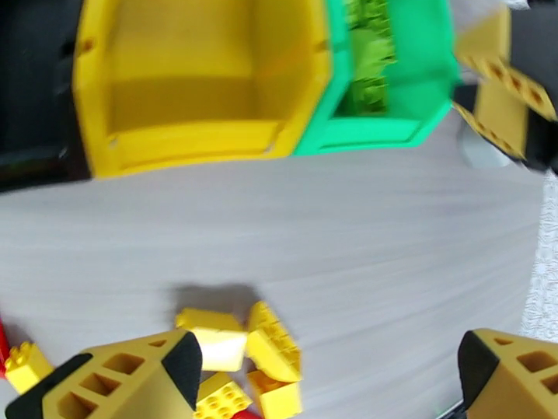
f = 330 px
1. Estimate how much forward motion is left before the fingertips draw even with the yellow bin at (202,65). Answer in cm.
15 centimetres
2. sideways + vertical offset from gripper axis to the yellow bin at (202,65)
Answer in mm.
left 78 millimetres; up 75 millimetres
